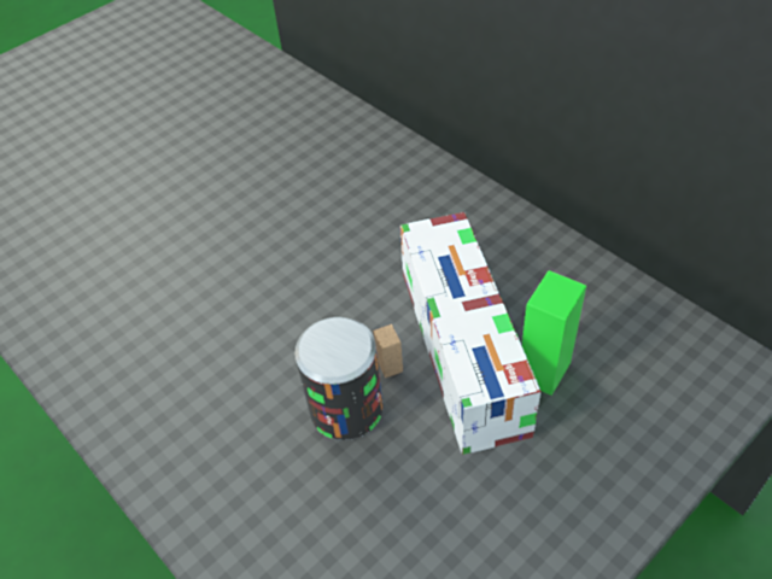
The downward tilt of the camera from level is 50°.
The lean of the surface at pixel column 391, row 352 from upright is 1°.
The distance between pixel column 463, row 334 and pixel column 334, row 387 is 0.135 metres.
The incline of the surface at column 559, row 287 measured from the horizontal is 0°.
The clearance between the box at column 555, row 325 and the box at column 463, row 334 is 0.008 metres.
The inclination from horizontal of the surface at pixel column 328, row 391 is 90°.
